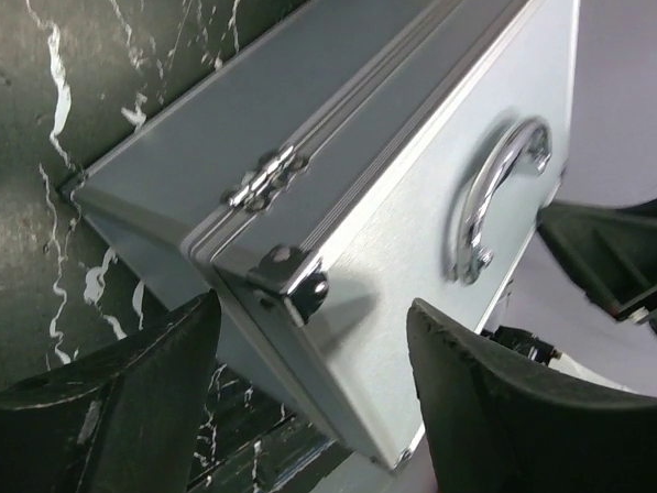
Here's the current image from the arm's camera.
The spot at pixel <187, 286> has a depth from the camera of 16.8 centimetres.
From the look of it, the spot at pixel <170, 88> is 23.7 centimetres from the camera.
Comparing the spot at pixel <116, 475> and the spot at pixel <413, 133>, the smaller distance from the camera belongs to the spot at pixel <116, 475>.
